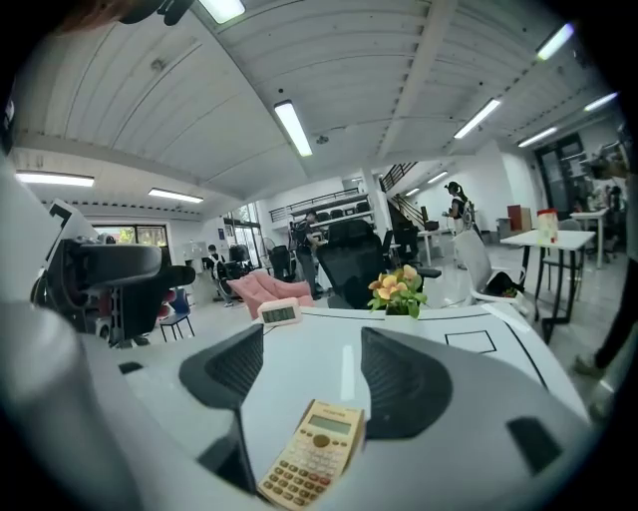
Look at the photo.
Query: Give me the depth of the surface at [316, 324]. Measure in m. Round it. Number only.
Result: 0.4
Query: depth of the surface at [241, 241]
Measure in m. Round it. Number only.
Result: 4.6
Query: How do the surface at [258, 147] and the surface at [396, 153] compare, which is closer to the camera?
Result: surface at [258, 147]
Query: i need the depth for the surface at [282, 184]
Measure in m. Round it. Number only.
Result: 3.6
